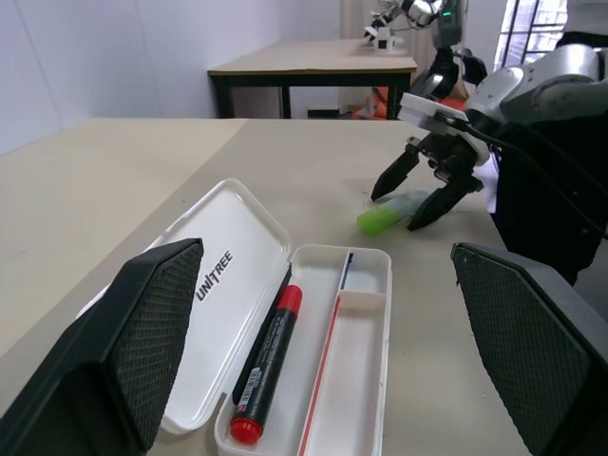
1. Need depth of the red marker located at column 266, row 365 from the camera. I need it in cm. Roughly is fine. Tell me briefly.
23 centimetres or so.
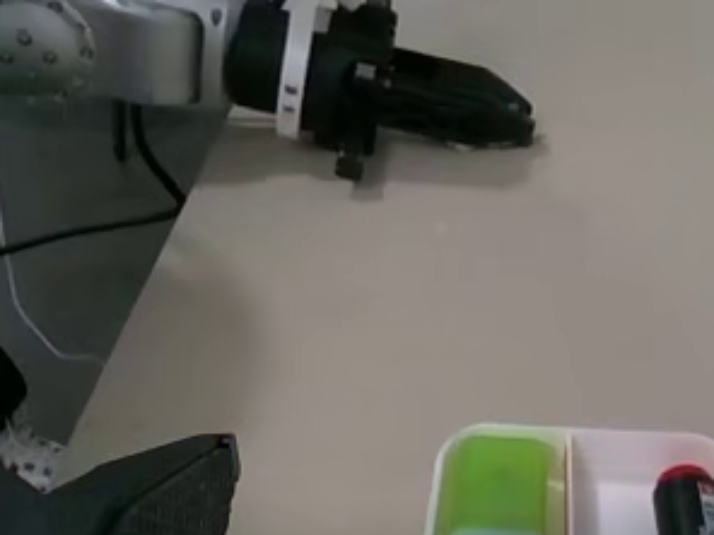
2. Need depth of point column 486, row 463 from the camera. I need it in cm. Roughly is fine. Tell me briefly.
25 centimetres or so.
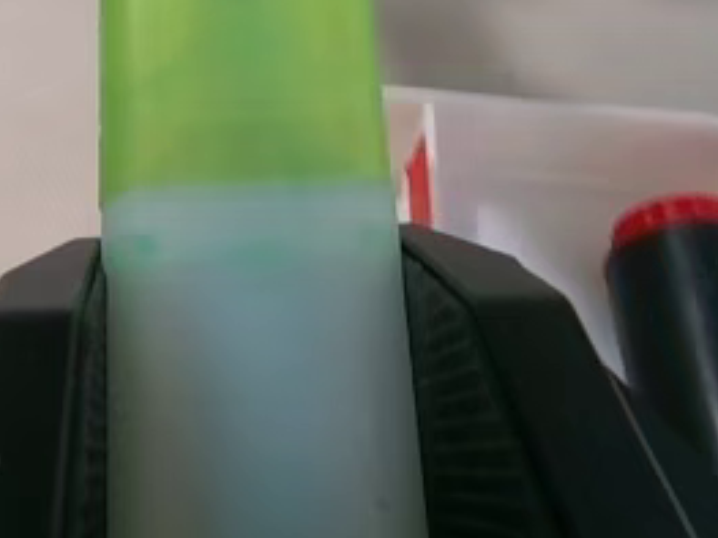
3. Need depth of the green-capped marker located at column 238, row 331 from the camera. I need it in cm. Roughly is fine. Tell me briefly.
8 centimetres or so.
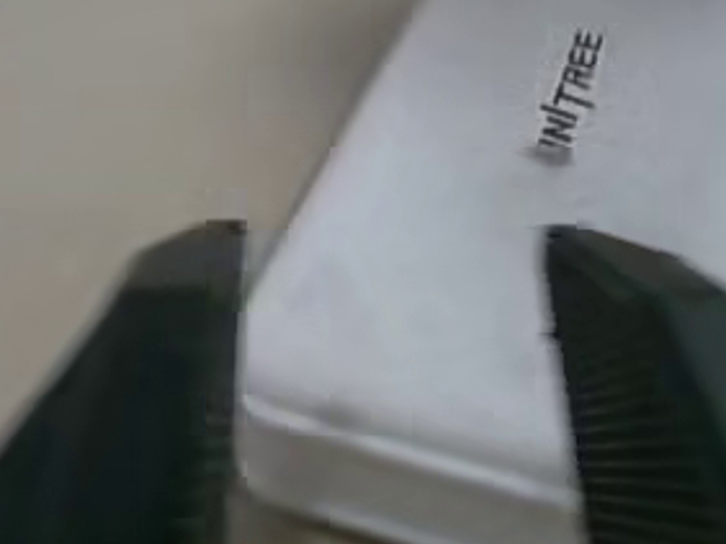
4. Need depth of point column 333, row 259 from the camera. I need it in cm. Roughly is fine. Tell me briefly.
17 centimetres or so.
